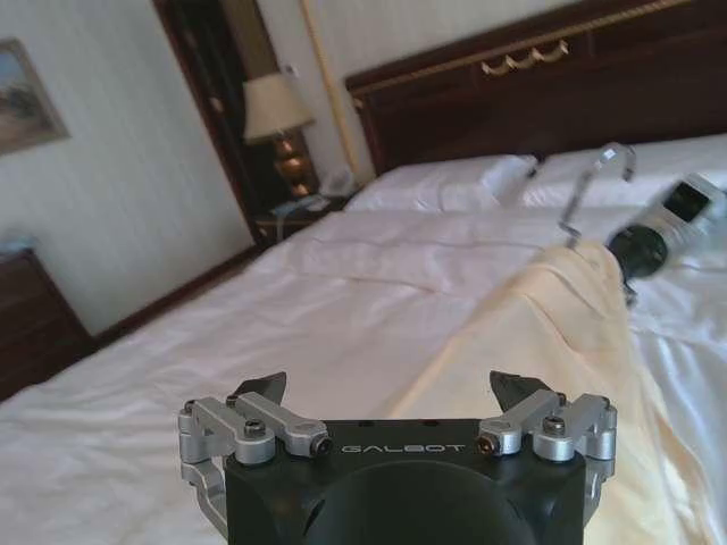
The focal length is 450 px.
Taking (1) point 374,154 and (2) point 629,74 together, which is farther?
(1) point 374,154

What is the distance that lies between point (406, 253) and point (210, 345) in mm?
654

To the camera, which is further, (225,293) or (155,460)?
(225,293)

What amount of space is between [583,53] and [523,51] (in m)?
0.231

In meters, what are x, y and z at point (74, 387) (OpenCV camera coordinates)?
(-0.889, 0.333, 1.352)

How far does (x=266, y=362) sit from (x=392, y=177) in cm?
138.6

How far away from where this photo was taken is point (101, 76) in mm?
3132

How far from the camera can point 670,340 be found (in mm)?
808

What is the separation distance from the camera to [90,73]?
3.080m

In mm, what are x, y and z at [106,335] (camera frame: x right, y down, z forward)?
(-1917, 419, 3276)

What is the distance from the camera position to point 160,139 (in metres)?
3.453

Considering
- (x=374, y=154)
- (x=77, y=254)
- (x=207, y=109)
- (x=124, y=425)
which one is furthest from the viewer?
(x=207, y=109)

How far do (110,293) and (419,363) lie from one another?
308.2cm

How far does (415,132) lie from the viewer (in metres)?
2.305

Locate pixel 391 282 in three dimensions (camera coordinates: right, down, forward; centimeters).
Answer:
(7.5, 1.0, 133.9)

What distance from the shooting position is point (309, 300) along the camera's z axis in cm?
143.7

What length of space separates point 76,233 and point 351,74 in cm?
221.0

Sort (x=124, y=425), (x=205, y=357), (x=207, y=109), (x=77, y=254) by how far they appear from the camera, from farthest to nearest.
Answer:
(x=207, y=109) > (x=77, y=254) > (x=205, y=357) > (x=124, y=425)

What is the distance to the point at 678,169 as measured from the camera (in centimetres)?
130.6

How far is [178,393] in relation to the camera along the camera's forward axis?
1150mm

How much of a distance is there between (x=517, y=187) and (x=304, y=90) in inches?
61.82

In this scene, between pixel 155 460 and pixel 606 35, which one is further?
pixel 606 35

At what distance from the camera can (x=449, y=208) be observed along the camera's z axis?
6.182 feet
